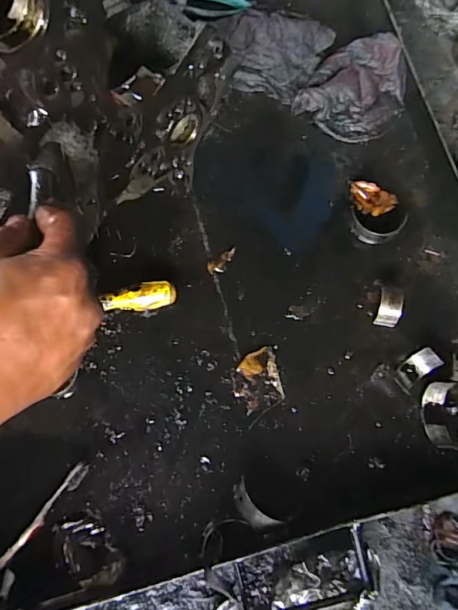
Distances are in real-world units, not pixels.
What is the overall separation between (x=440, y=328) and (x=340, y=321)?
0.404 ft

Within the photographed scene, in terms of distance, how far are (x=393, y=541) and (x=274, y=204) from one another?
16.62 inches

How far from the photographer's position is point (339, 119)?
0.612 meters

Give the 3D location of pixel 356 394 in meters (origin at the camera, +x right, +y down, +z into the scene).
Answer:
(0.150, 0.105, 0.522)

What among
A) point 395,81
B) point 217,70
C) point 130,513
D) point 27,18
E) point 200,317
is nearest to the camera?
point 27,18

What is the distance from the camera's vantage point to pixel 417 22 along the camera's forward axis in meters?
0.677

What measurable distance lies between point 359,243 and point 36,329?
45.3 cm

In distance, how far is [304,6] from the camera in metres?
0.677

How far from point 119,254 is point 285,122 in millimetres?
293

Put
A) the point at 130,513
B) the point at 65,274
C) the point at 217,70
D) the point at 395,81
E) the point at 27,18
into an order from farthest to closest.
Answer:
the point at 395,81, the point at 130,513, the point at 217,70, the point at 27,18, the point at 65,274

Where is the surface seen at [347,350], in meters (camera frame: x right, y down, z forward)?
(0.141, 0.054, 0.532)

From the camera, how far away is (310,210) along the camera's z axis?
582mm

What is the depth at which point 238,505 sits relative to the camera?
1.554 ft

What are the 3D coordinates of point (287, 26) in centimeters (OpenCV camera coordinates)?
(8.1, -38.5, 61.5)

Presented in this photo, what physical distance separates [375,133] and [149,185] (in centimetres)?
33.6

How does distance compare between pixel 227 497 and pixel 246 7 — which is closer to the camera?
pixel 227 497

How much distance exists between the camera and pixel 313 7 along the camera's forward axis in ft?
2.223

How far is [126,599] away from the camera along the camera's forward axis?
480 millimetres

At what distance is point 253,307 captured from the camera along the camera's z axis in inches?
21.44

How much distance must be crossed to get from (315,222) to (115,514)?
42.0cm

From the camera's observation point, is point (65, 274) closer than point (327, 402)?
Yes

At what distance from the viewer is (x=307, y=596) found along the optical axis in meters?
0.457
